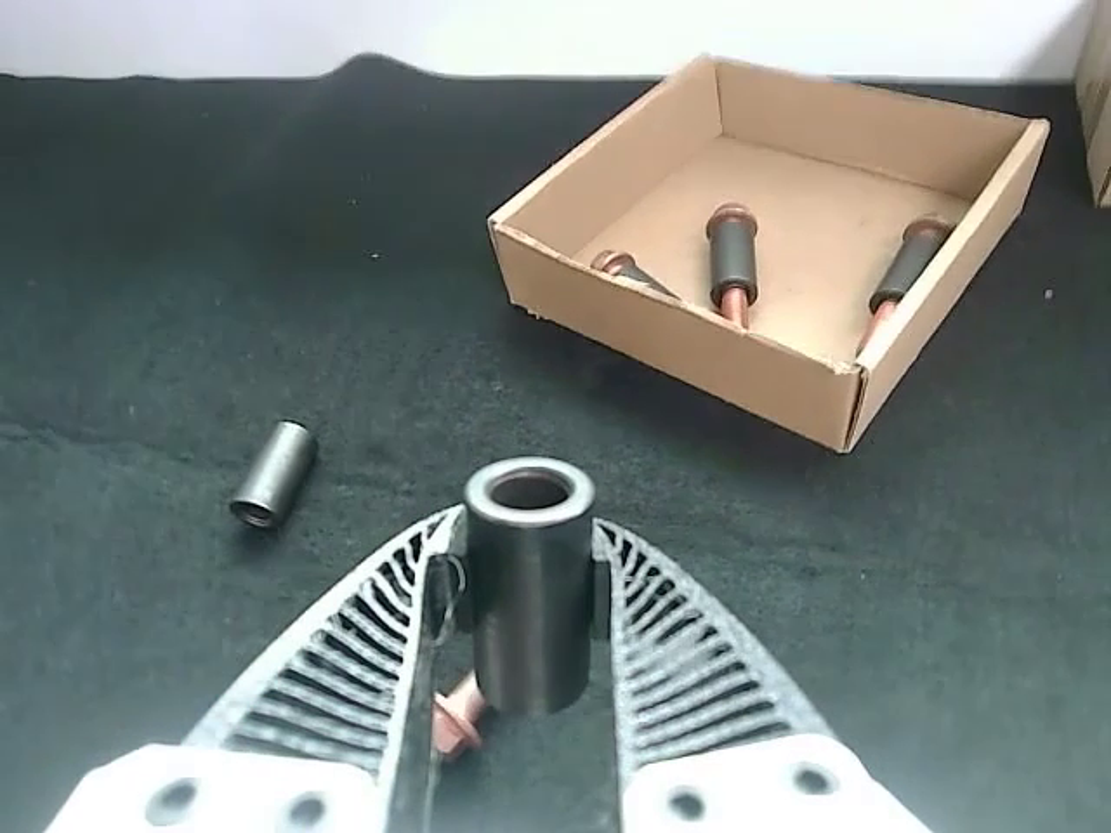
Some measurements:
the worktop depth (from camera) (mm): 439
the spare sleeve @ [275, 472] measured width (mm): 20
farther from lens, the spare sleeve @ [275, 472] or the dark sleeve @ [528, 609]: spare sleeve
